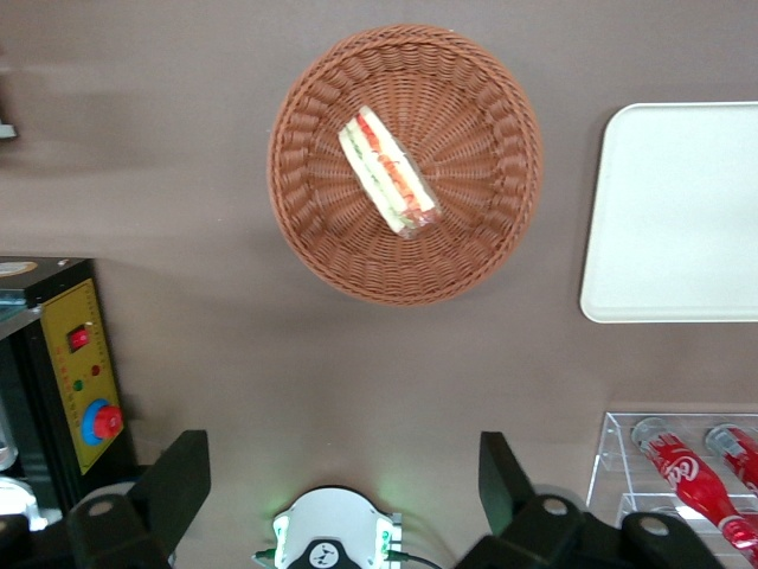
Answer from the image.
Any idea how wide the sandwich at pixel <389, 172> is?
About 5.4 centimeters.
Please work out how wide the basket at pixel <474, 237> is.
About 29.3 centimeters.
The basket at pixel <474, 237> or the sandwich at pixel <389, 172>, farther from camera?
The basket.
